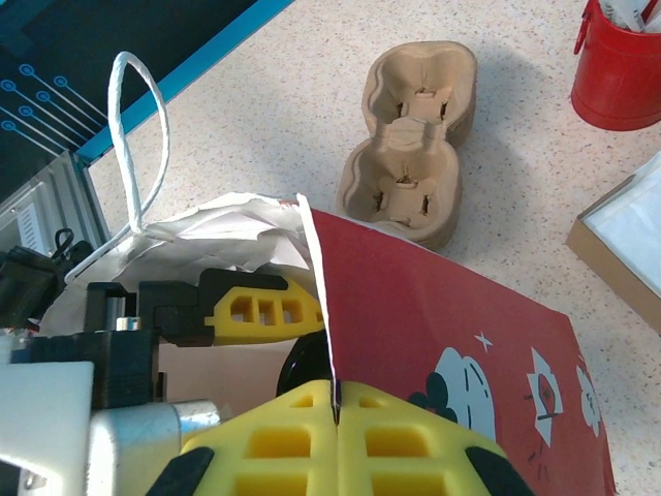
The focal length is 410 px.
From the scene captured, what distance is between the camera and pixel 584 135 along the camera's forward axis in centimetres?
40.4

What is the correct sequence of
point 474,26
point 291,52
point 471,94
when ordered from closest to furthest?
point 471,94 → point 474,26 → point 291,52

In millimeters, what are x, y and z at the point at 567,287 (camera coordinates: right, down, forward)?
(211, 32, 360)

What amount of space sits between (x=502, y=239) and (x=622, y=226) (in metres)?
0.10

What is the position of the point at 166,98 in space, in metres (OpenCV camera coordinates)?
(-0.277, -0.257, 0.672)

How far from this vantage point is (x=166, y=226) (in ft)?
0.45

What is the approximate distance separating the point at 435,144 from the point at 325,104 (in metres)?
0.22

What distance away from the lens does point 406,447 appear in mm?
72

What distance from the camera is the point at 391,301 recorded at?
0.364ft

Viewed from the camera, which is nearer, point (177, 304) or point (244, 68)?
point (177, 304)

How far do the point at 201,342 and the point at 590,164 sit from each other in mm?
403

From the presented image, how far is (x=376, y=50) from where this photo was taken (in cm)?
54.1

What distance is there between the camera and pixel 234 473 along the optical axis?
5.8 centimetres

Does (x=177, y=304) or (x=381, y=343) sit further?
(x=177, y=304)

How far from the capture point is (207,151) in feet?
1.91

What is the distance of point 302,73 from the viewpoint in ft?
1.88

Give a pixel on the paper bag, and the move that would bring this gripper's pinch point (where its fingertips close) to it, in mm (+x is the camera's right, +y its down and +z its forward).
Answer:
(435, 320), offset (30, -14, 29)

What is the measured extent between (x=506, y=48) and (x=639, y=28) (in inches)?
7.34
